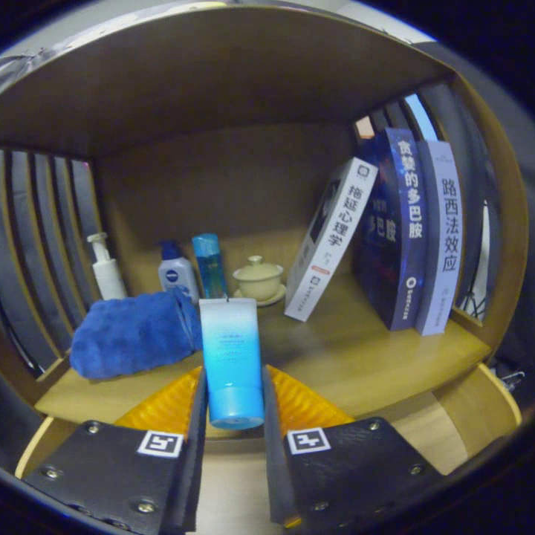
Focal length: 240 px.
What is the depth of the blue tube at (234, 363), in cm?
13.7
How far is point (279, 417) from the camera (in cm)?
8.3
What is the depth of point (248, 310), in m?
0.14
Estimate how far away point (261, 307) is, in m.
0.38
